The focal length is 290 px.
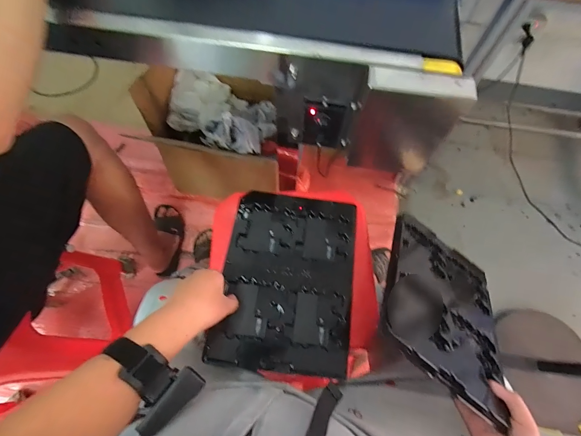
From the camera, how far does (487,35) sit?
1.939 ft

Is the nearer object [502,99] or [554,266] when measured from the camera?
[554,266]

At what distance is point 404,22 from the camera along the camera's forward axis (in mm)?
676

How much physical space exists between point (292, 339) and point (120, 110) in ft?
5.184

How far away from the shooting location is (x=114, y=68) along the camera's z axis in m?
1.450

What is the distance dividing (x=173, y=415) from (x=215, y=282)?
0.152 m

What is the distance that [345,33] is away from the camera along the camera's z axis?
2.356ft

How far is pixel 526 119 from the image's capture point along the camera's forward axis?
54.09 inches

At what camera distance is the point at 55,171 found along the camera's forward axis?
531mm

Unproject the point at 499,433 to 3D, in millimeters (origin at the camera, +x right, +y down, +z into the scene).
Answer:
(270, 280, 368)

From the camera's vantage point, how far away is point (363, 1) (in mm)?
674

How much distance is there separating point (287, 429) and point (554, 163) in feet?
4.950

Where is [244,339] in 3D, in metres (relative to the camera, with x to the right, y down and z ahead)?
(-0.069, 0.186, 0.444)

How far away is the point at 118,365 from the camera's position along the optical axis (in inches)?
11.06

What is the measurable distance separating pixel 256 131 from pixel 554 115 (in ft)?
4.649

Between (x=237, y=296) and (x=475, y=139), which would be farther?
(x=475, y=139)

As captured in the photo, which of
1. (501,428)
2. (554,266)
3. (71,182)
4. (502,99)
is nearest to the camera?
(501,428)

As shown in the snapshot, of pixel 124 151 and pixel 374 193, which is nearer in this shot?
pixel 374 193

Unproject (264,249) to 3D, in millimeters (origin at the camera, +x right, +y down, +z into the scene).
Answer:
(-44, 54, 505)

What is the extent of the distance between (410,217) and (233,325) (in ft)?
1.244

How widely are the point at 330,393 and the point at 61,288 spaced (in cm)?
105.9

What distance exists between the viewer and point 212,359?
430mm

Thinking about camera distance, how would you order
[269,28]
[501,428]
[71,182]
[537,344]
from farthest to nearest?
[537,344]
[269,28]
[71,182]
[501,428]
